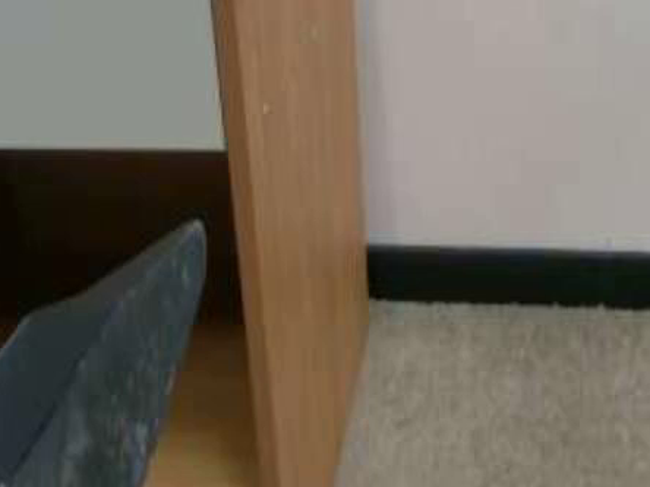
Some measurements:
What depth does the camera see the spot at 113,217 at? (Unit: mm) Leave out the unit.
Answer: 811
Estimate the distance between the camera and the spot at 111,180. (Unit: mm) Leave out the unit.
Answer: 799
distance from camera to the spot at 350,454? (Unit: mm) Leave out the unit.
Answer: 655
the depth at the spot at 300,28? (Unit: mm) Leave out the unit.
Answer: 519
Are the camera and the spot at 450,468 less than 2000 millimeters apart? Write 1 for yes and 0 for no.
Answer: 1
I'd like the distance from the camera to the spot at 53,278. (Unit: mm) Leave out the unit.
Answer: 770
